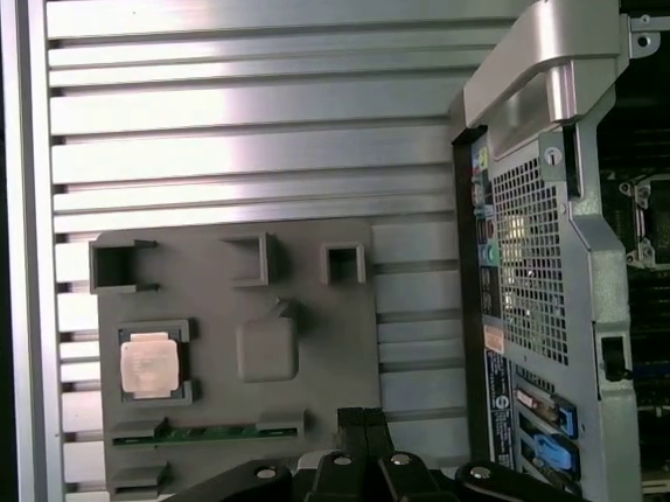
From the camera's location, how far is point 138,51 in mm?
375

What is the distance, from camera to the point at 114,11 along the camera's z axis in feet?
1.232

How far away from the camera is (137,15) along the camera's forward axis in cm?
37.6

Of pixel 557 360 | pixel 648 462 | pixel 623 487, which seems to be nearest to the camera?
pixel 623 487

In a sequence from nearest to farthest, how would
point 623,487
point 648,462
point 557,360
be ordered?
1. point 623,487
2. point 557,360
3. point 648,462

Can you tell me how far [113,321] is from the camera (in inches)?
14.36

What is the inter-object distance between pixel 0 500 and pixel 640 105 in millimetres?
1557

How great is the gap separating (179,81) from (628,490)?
395mm

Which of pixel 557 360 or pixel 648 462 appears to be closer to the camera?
pixel 557 360

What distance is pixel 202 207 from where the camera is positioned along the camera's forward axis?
0.374m

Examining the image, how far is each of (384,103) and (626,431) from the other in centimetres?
28.0

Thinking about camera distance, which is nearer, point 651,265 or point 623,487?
point 623,487

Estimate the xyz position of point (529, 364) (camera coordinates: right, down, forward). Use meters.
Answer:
(0.117, 0.069, 0.280)

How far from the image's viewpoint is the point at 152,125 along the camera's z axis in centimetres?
37.4

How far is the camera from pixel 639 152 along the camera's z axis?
1.176ft

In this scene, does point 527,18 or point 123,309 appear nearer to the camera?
point 527,18

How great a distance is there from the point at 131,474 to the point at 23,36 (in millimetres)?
361

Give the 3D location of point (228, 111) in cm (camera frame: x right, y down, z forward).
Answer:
(-8.7, -11.4, 37.6)

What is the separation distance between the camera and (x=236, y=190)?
37.5 cm

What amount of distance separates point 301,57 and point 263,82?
38 mm

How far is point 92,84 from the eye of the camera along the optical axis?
375 mm

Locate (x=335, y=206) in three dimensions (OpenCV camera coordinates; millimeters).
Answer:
(0, -36, 376)

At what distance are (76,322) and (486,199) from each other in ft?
1.095
